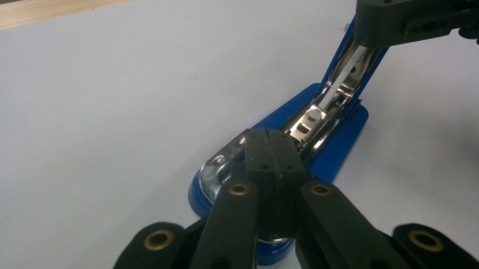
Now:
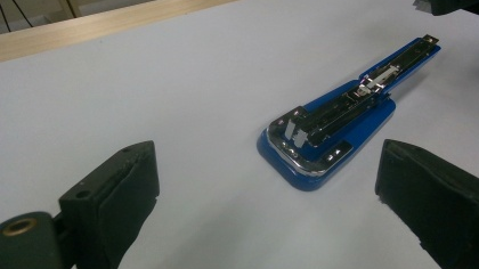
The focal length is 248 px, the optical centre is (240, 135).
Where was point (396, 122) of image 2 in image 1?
[369, 134]
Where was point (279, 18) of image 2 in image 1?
[218, 13]
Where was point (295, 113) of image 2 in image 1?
[242, 141]
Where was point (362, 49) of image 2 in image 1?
[317, 45]
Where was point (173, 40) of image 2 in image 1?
[70, 45]
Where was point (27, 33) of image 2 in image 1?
out of view
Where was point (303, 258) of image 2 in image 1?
out of view
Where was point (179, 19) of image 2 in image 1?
[82, 17]
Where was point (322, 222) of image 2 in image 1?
out of view
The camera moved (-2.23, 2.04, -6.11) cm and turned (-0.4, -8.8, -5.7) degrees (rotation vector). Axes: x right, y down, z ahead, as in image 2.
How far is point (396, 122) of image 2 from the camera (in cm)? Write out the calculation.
Match in image 1: (369, 134)
Lens distortion: small
With the camera's turn undone = (369, 134) rotated by (0.4, 8.8, 5.7) degrees = (421, 148)
Disparity in y = 148 - 122 = 26 px
Pixels from centre = 148 - 135 = 13 px
Depth = (focal length * move down - pixels from centre * move ahead) / disparity = (248 * 2.04 - 13 * (-6.11)) / 26 = (505.92 - (-79.43)) / 26 = 585.35 / 26 = 22.5 cm
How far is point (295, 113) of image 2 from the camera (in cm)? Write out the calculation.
Match in image 1: (242, 141)
Lens distortion: small
With the camera's turn undone = (242, 141) rotated by (0.4, 8.8, 5.7) degrees = (280, 141)
Disparity in y = 141 - 113 = 28 px
Pixels from centre = 141 - 135 = 6 px
Depth = (focal length * move down - pixels from centre * move ahead) / disparity = (248 * 2.04 - 6 * (-6.11)) / 28 = (505.92 - (-36.66)) / 28 = 542.58 / 28 = 19.4 cm
